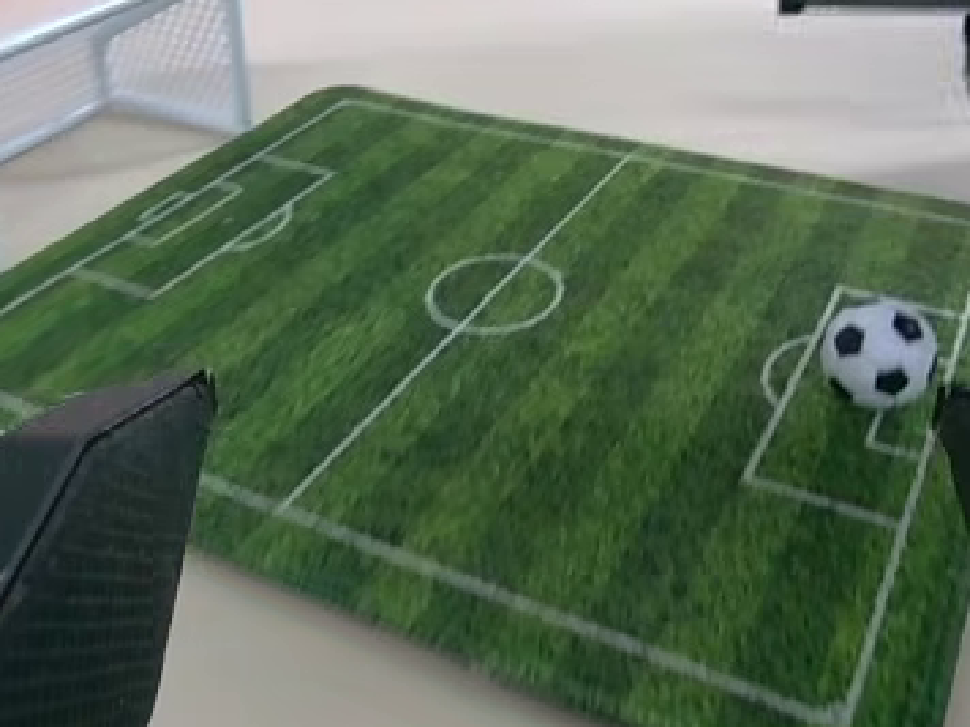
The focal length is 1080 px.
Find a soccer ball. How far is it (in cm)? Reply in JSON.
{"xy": [881, 352], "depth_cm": 20.6}
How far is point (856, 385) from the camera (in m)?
0.210
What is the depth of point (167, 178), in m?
0.316
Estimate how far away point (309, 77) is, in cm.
38.5
